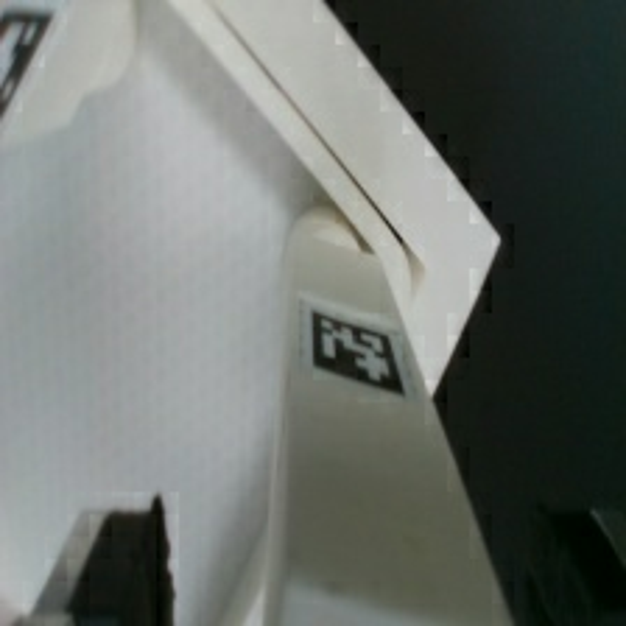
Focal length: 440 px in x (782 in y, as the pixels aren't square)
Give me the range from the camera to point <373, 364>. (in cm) The depth is 10.3cm.
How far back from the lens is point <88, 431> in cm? 19.2cm or so.
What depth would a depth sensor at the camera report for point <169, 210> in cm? 17.9cm.
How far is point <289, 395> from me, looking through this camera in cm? 8.7cm.
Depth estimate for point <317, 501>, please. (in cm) Somewhere near 6.8cm.
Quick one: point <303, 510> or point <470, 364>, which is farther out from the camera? Point <470, 364> is more distant.
